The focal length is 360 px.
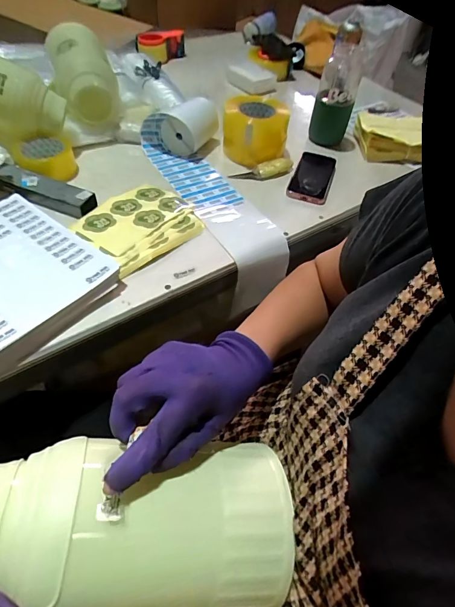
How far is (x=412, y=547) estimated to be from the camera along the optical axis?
19.8 cm

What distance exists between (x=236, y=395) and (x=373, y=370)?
120 millimetres

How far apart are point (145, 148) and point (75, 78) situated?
17.9 cm

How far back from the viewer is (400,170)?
807 mm

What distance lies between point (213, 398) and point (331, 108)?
738 mm

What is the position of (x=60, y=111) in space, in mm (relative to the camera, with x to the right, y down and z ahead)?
(-323, -371, 706)

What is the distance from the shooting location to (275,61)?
1042mm

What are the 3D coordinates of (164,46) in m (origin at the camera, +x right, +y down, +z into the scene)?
(-0.183, -0.744, 1.056)

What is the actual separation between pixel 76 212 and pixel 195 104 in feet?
1.178

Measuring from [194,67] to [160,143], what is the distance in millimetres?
437

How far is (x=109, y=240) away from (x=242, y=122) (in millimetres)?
393

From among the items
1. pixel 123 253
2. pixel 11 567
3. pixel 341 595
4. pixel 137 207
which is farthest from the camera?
pixel 137 207

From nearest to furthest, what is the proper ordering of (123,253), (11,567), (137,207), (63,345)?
1. (11,567)
2. (63,345)
3. (123,253)
4. (137,207)

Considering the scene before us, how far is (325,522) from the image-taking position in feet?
0.789

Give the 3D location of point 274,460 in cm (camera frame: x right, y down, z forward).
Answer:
(4.3, 14.4, 33.5)

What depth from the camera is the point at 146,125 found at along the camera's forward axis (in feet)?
2.512

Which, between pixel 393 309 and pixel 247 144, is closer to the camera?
pixel 393 309

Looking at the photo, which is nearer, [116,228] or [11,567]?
[11,567]

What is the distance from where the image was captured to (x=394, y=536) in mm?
207

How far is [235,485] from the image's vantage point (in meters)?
0.296

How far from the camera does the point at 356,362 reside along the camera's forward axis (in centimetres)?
26.0

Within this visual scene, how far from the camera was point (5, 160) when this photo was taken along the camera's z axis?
668mm
